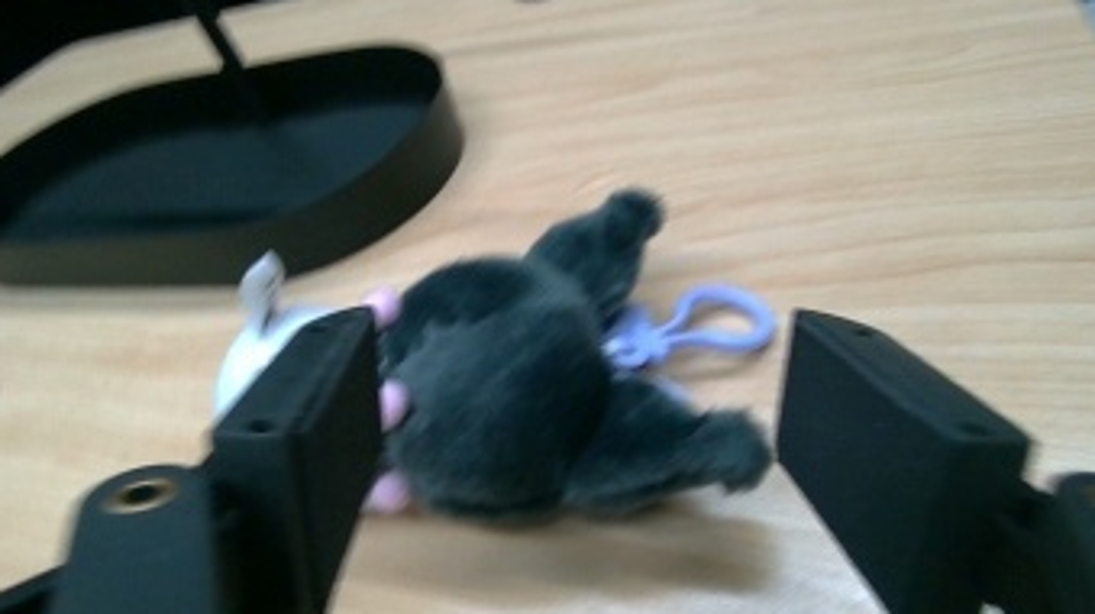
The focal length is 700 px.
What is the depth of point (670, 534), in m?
0.16
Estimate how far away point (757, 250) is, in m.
0.22
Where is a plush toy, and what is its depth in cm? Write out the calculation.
Position in the image: (541, 434)
Edges: (478, 260), (586, 513)
Apparent span = √((586 - 478)² + (513 - 260)²) = 275 px
Physical span ≈ 6.2 cm
Depth = focal length × physical span / apparent span = 700 × 6.2 / 275 = 15.8 cm
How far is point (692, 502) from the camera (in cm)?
16.7
